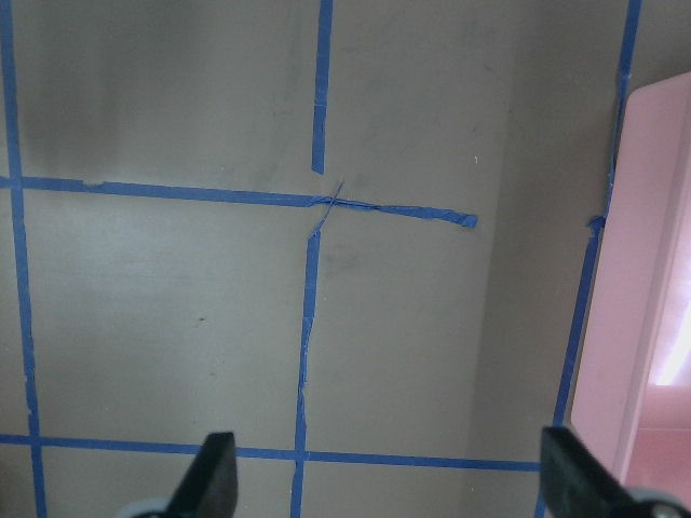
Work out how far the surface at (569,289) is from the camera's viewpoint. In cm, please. 43.2
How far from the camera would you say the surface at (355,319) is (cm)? 43.5
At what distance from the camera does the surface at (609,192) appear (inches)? 16.2
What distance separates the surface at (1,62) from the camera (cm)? 38.1
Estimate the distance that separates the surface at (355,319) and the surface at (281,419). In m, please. 0.117
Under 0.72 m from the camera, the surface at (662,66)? Yes
